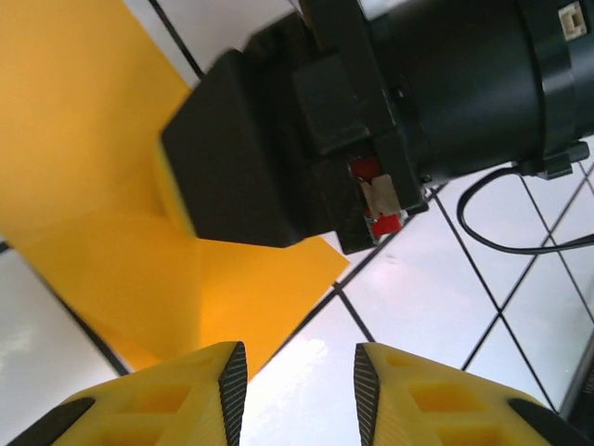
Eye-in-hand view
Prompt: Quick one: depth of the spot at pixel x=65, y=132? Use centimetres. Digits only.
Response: 14.2

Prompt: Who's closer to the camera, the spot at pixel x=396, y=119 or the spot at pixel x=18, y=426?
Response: spot at pixel x=396, y=119

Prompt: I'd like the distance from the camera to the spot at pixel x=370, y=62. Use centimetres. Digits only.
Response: 7.4

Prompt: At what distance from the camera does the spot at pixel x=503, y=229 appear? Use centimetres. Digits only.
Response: 27.6

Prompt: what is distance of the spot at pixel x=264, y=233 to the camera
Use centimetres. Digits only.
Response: 10.9

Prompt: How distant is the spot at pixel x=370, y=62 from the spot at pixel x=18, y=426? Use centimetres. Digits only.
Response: 15.7

